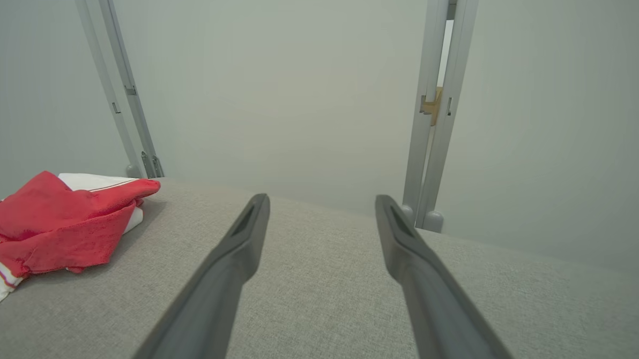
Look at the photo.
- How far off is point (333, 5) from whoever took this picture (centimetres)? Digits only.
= 55.1
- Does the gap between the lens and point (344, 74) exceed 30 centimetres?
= Yes
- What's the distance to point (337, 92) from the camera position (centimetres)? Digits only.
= 61.9
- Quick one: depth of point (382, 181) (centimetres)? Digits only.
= 65.6
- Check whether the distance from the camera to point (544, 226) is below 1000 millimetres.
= Yes
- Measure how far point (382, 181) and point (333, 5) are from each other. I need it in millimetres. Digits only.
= 405
